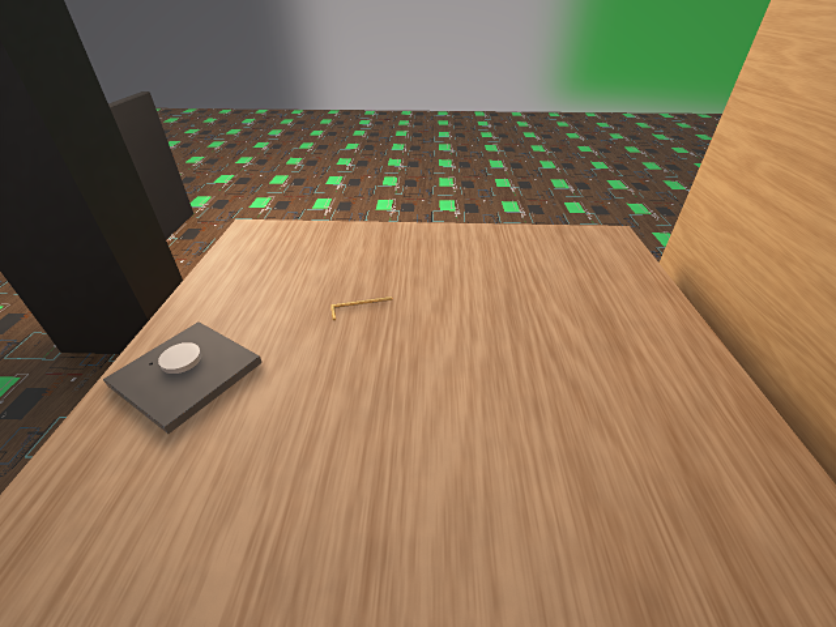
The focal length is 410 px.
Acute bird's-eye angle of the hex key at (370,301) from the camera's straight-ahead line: 77°
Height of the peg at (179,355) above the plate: 7 mm
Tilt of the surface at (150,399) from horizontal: 0°
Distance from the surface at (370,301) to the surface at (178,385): 234 mm
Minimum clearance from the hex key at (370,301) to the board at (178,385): 97 mm
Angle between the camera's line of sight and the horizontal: 39°
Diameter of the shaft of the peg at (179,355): 40 mm
